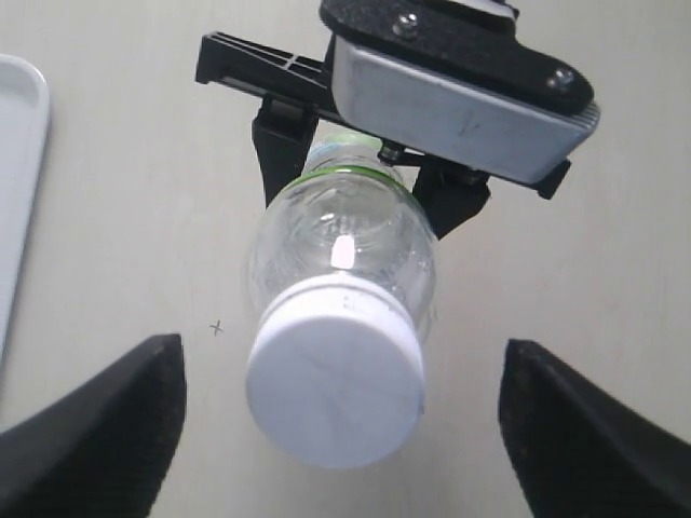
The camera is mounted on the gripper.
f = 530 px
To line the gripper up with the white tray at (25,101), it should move 8 in left and 1 in up.
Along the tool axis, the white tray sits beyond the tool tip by 10 in.
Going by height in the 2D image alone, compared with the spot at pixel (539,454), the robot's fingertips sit higher.
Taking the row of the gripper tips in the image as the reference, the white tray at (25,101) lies above it.
